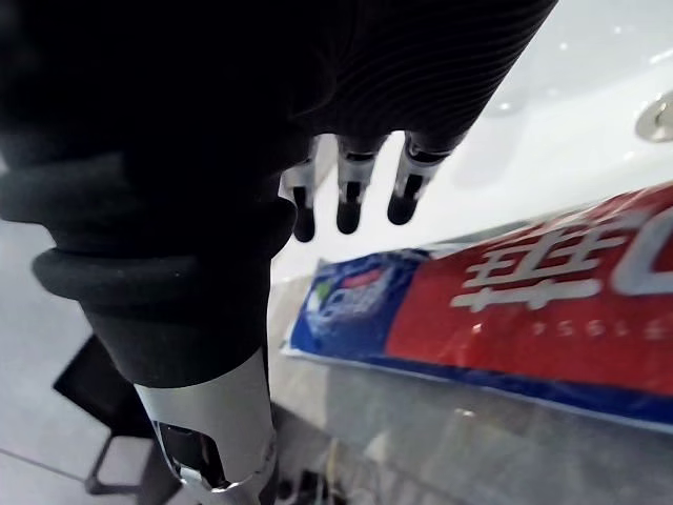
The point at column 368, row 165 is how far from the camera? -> about 13.9 centimeters
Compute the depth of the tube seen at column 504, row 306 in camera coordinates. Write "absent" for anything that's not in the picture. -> about 8.4 centimeters
